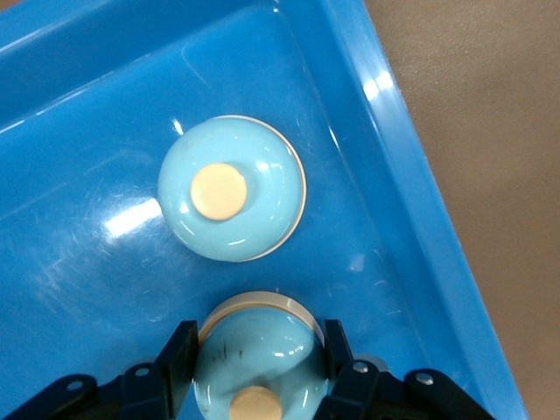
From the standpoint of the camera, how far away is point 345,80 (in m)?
0.130

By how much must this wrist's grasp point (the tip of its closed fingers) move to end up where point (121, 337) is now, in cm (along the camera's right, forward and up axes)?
(-7.0, 0.4, -0.3)

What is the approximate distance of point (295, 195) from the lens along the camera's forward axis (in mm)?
131

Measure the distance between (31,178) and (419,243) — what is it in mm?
179

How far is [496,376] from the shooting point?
0.131 metres

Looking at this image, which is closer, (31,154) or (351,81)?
(351,81)

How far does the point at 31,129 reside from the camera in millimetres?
159

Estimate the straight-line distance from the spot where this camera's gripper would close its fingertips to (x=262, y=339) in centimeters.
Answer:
3.4

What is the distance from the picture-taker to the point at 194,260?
0.163 metres

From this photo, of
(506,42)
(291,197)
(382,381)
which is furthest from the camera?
(506,42)

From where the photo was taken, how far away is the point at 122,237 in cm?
16.3

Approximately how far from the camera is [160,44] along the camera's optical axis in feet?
0.500

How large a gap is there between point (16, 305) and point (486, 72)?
25.2cm

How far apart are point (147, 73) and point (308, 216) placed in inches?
3.92

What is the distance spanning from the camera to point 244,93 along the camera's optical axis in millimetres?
155

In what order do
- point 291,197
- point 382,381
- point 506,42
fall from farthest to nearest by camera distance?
point 506,42 > point 291,197 > point 382,381

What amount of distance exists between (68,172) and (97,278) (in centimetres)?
5.3

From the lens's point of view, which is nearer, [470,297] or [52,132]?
[470,297]

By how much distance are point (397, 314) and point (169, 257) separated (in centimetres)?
11.3

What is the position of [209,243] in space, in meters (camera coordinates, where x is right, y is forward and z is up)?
(-0.027, 0.124, -0.012)

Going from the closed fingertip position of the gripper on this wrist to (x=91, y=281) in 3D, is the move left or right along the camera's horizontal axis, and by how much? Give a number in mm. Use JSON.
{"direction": "left", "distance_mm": 83}

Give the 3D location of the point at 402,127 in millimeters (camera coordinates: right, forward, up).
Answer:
(44, 124, 31)

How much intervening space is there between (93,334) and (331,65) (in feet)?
0.556

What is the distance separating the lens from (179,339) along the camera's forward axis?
137mm

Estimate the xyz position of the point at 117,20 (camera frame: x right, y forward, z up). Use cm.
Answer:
(-6.6, 13.4, 7.6)

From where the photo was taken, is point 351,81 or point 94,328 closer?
point 351,81
